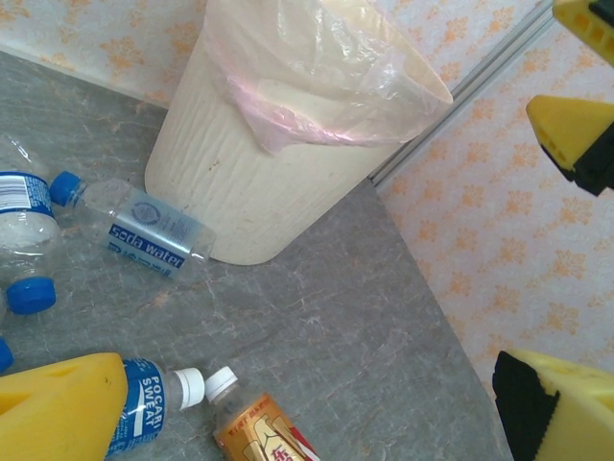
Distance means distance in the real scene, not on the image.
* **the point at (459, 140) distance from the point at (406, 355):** 50.5 centimetres.
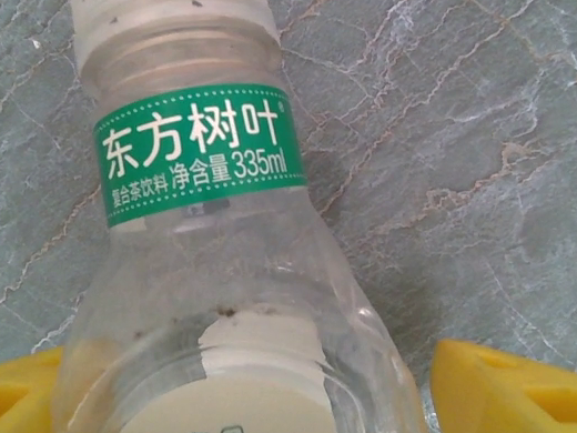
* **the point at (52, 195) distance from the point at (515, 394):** 11.5 centimetres.
